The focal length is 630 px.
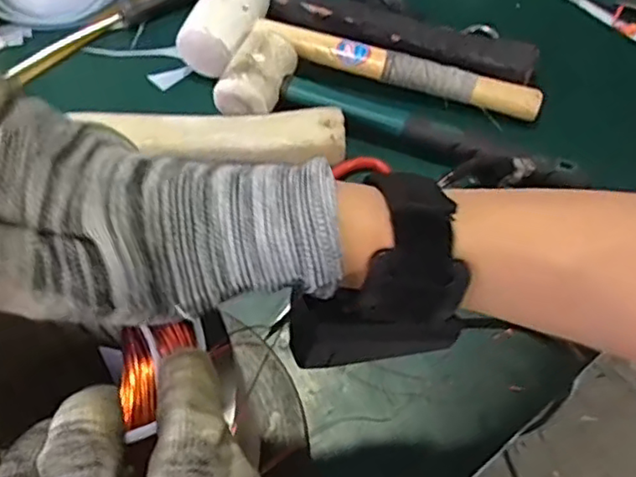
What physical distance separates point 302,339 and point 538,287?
0.096m

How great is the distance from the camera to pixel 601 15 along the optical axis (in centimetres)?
57.7

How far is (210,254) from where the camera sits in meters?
0.204

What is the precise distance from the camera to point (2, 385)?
29.3 cm

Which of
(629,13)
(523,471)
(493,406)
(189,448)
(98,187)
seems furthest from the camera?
(523,471)

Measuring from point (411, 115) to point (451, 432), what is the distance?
23.2 cm

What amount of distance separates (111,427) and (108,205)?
2.64 inches

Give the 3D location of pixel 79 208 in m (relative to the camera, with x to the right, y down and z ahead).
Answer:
(-0.074, -0.009, 0.193)

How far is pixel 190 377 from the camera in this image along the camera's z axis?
0.637ft

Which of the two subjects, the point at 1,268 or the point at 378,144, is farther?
the point at 378,144

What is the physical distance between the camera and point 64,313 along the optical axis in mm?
190

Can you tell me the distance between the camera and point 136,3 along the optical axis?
568 mm

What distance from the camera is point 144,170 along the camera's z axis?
8.37 inches

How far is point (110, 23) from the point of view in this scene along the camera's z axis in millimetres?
570

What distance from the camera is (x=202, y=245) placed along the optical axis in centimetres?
20.3

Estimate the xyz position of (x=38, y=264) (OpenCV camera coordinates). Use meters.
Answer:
(-0.083, 0.008, 0.185)

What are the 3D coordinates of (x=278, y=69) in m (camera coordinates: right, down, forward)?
(-0.031, -0.132, 0.496)

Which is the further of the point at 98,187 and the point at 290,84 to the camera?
the point at 290,84

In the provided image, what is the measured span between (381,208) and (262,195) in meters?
0.040

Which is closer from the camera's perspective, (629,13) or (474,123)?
(474,123)

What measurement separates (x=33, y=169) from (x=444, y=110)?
1.231 ft

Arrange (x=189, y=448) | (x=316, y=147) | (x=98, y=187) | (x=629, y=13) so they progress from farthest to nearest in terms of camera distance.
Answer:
(x=629, y=13)
(x=316, y=147)
(x=98, y=187)
(x=189, y=448)

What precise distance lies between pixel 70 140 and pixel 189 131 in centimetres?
26.4
